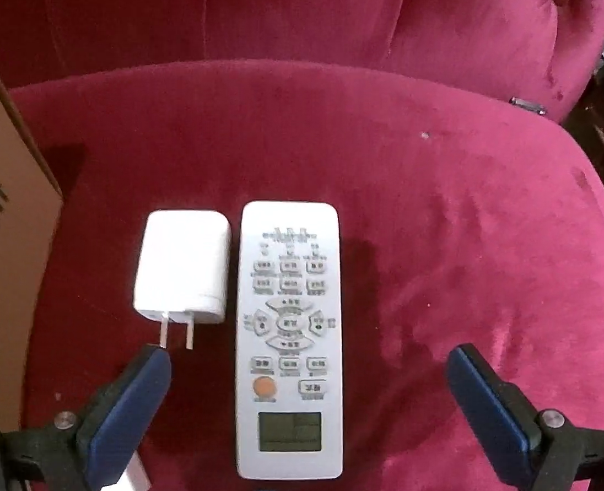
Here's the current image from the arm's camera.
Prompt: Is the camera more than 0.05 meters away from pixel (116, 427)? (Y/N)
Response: Y

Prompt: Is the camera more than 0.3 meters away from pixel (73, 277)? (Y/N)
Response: N

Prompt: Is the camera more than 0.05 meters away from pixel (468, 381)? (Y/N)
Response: Y

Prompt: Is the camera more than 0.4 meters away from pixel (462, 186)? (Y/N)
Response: N

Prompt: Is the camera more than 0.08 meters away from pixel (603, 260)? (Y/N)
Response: Y

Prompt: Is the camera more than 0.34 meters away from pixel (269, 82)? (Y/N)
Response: N

